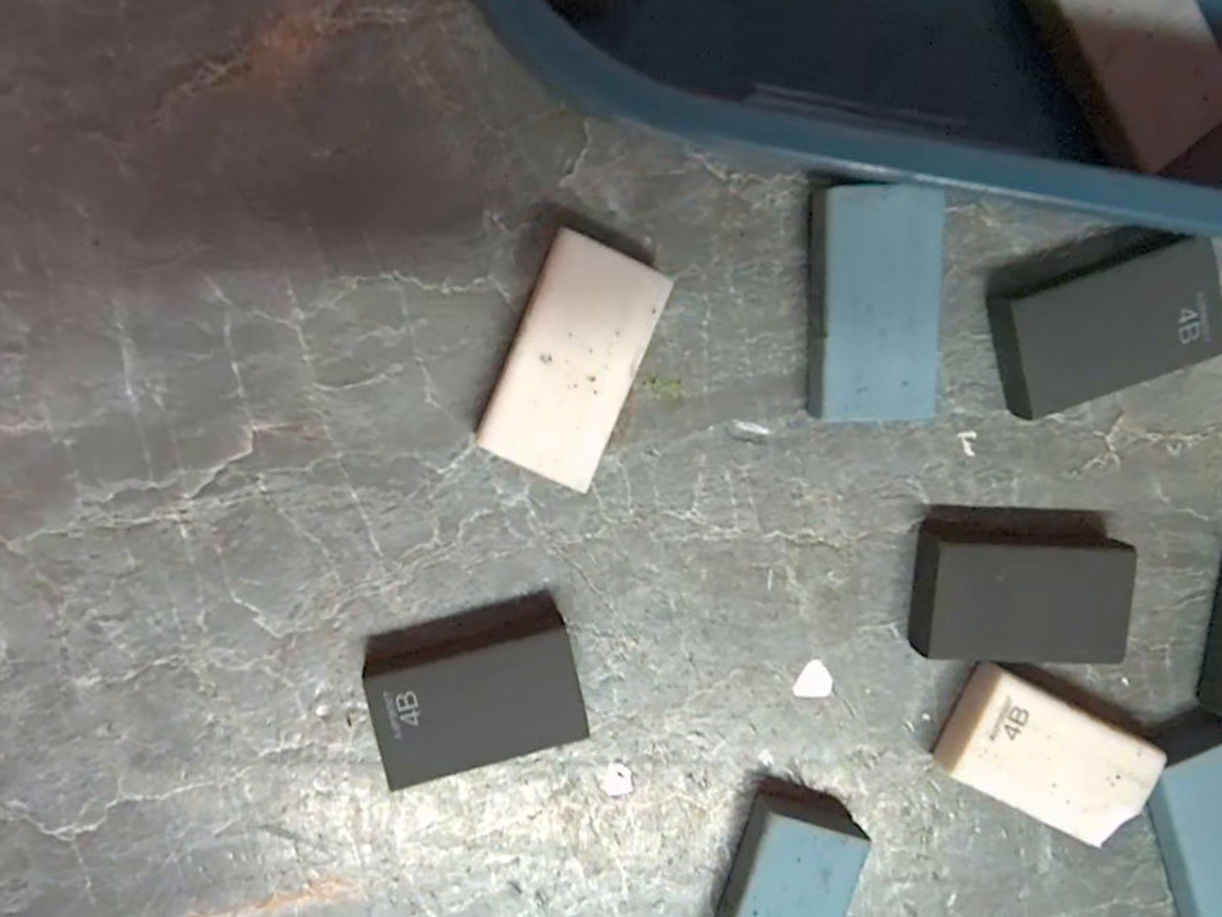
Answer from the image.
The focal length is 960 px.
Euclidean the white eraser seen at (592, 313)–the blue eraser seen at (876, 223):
59 millimeters
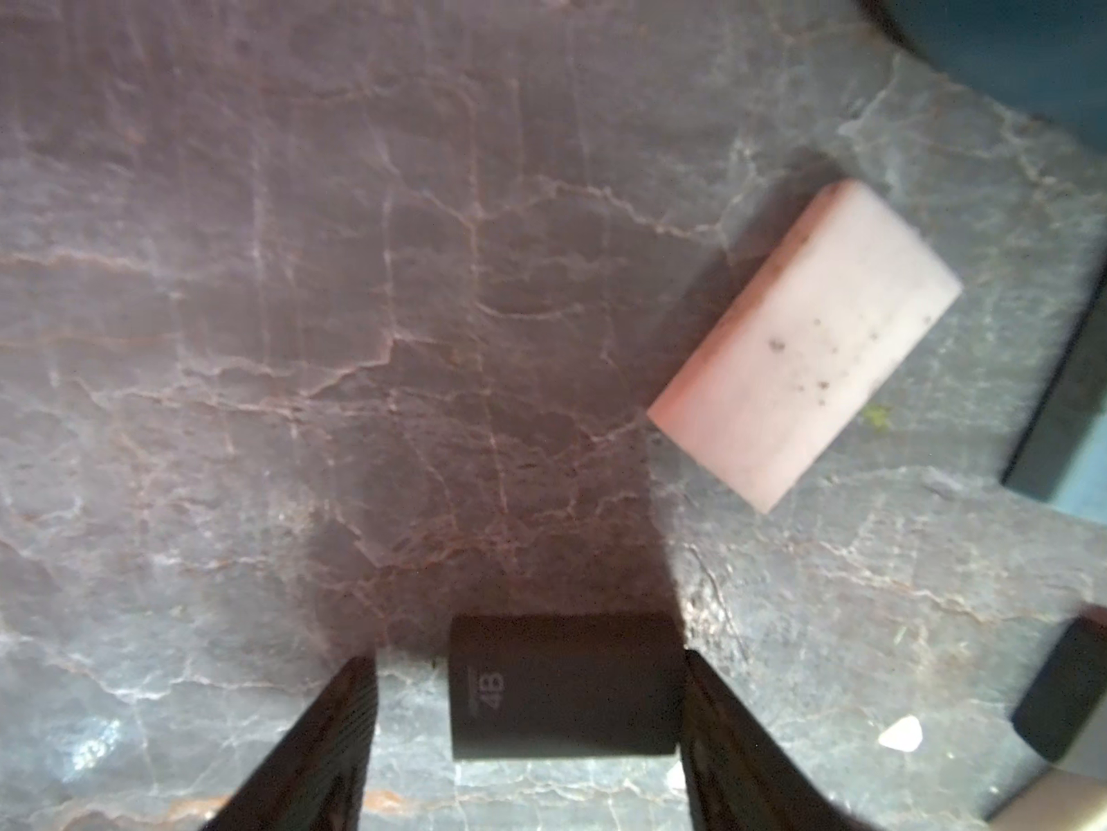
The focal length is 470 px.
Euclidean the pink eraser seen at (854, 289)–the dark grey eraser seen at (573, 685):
78 millimeters
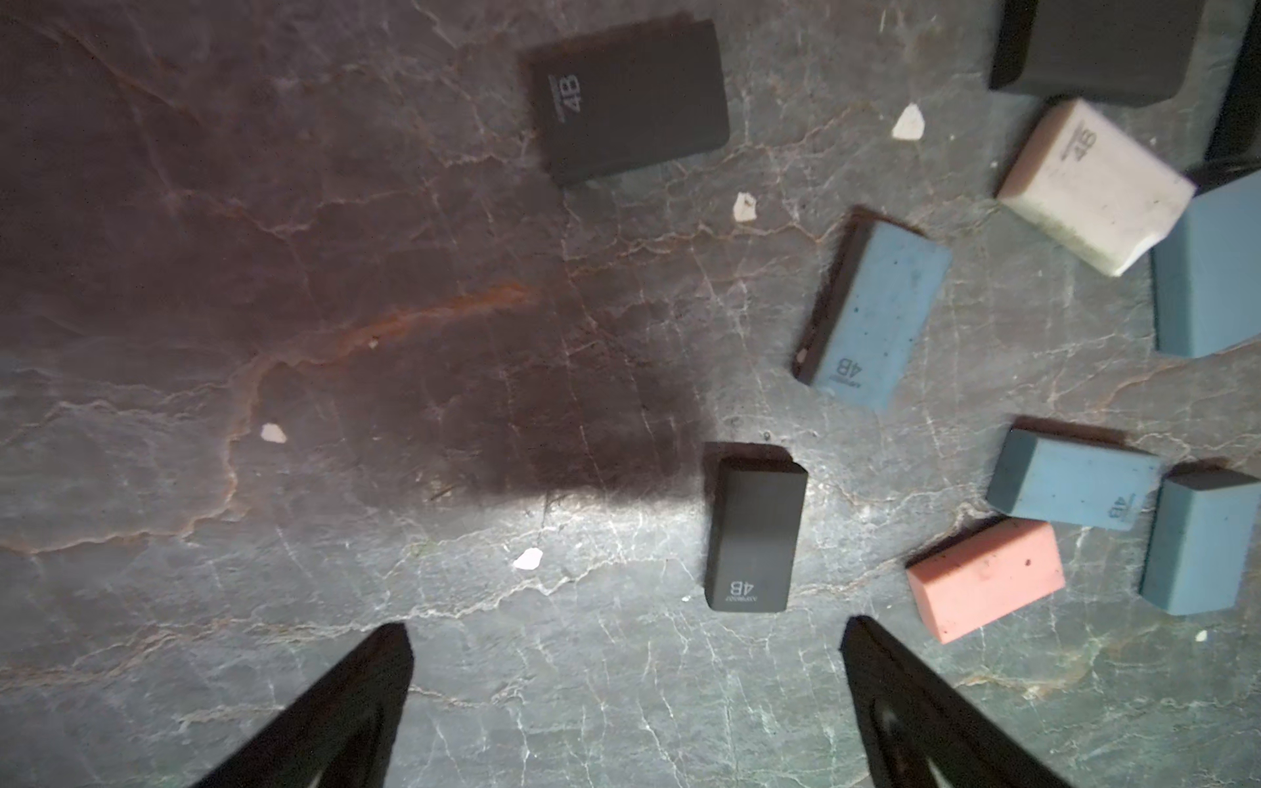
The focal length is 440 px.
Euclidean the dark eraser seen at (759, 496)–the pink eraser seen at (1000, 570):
86 millimeters
